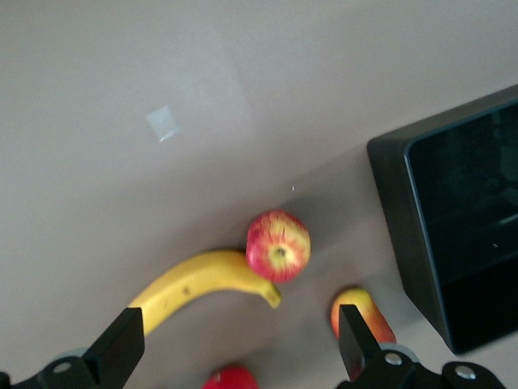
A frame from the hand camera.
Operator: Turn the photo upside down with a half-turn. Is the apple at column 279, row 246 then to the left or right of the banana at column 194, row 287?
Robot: Left
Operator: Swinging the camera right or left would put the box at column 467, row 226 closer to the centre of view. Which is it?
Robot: Right
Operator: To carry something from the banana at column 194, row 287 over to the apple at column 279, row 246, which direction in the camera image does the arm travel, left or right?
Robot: Right
